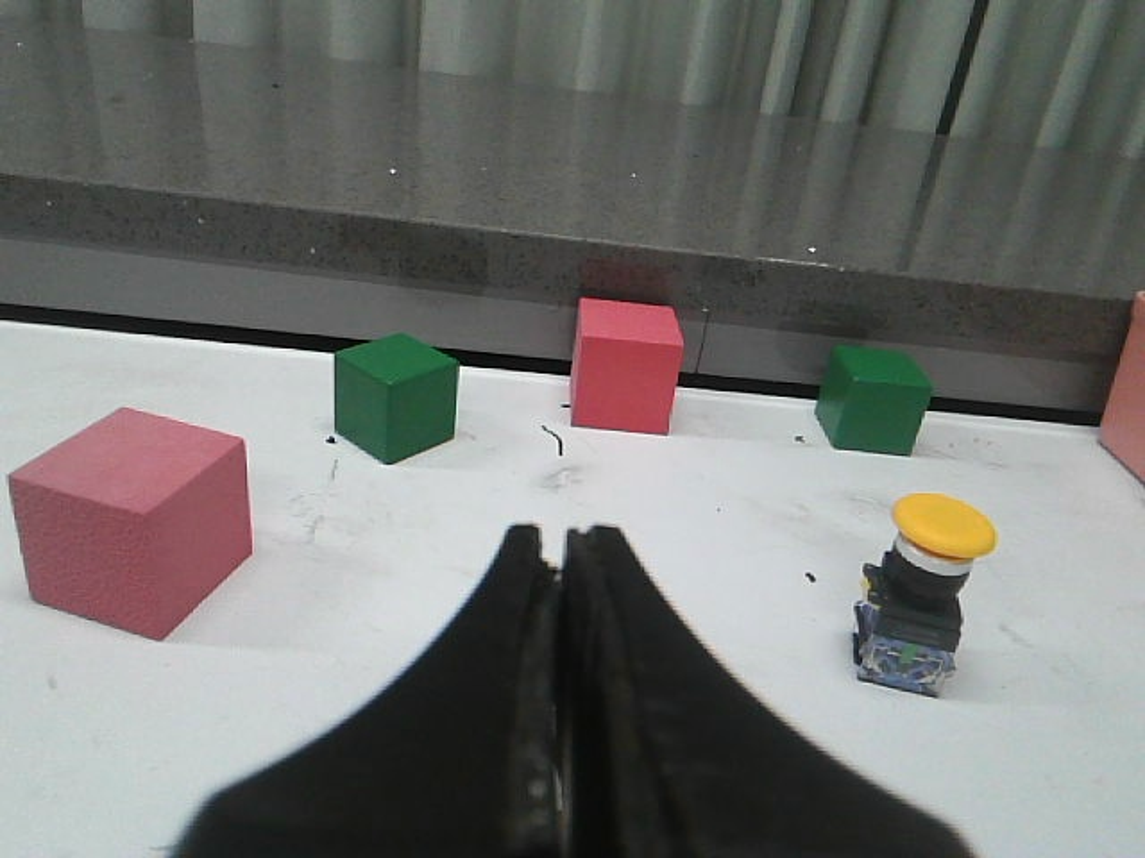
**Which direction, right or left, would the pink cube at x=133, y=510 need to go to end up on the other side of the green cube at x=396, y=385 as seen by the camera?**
Right.

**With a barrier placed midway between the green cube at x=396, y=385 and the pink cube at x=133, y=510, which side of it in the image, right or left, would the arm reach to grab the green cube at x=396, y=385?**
Right.

